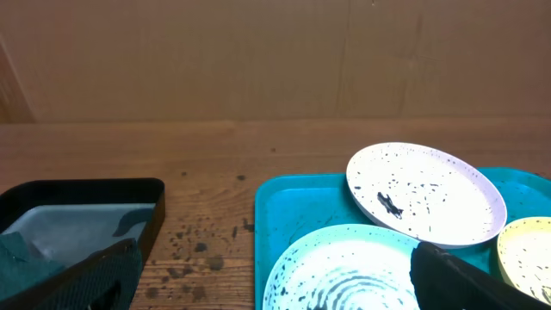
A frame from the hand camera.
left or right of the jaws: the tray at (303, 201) right
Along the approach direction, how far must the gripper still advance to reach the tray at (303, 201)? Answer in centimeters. ~23.4 centimeters
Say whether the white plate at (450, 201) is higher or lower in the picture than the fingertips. higher
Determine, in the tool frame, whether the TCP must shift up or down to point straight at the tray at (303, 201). down
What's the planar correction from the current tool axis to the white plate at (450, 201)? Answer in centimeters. 22.2 centimeters right, 13.6 centimeters down
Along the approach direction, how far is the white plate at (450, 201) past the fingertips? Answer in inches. ~8.7 inches
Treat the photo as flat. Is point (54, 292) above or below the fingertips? below
